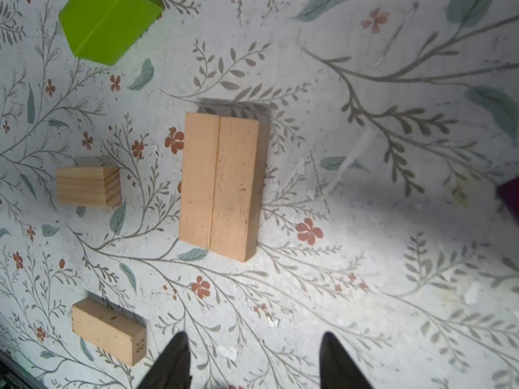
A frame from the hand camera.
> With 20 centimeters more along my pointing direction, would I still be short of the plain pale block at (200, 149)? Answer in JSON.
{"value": false}
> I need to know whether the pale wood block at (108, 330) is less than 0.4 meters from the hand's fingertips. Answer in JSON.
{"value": true}
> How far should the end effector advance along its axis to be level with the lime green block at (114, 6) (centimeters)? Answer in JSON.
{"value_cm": 13.0}
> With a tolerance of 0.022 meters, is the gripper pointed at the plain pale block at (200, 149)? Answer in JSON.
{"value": false}
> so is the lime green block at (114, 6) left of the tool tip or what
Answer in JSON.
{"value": true}
